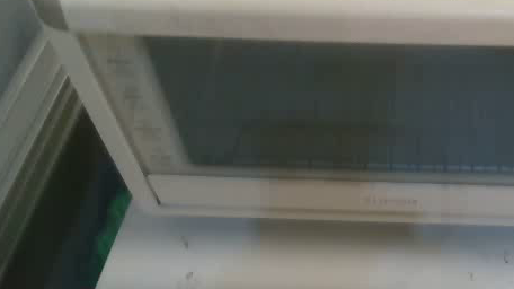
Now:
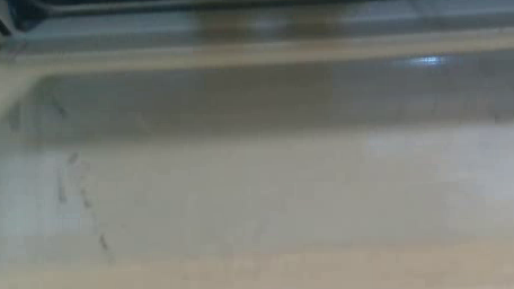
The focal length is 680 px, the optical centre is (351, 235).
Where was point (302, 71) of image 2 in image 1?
[344, 232]
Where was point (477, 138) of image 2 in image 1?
[456, 287]
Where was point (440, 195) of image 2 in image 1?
out of view
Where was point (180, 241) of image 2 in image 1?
out of view
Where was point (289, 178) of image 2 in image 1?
out of view
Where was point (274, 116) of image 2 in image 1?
[322, 259]
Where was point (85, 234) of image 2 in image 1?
out of view
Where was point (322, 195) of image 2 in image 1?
out of view
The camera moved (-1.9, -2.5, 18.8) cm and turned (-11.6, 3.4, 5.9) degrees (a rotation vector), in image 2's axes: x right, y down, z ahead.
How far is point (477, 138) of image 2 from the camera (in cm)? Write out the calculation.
Match in image 1: (456, 287)
Lens distortion: small
Corrected for the turn = (456, 287) rotated by (11.6, -3.4, -5.9) degrees = (413, 140)
Disparity in x = 413 − 477 = -64 px
Pixels from centre = 413 − 351 = 62 px
Depth = (focal length × move right − pixels from centre × move ahead) / disparity = (680 × (-1.9) − 62 × 18.8) / (-64) = (-1292 − 1165.6) / (-64) = -2457.6 / (-64) = 38.4 cm
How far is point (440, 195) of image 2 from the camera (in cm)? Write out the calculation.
Match in image 1: out of view, so can't triangulate
Depth ≈ 38.0 cm
